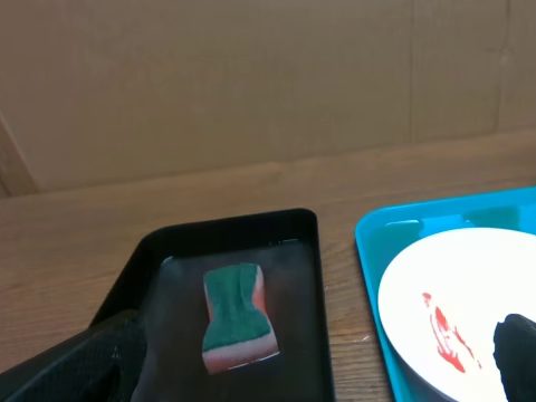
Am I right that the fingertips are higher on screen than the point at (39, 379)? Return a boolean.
True.
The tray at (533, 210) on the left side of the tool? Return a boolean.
false
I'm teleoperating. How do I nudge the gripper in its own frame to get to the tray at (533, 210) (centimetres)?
In the end effector's own frame, reaching the tray at (533, 210) takes a move of 23.6 centimetres to the right, 11.4 centimetres down and 28.8 centimetres forward.
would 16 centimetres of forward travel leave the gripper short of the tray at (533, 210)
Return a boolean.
true
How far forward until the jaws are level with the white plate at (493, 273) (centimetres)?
19.3 centimetres.
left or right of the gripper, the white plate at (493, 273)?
Confirmed: right.
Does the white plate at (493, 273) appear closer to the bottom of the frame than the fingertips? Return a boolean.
False.
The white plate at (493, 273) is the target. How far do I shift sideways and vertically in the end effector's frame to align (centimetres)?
It's 15.4 centimetres to the right and 12.8 centimetres down in the gripper's frame.
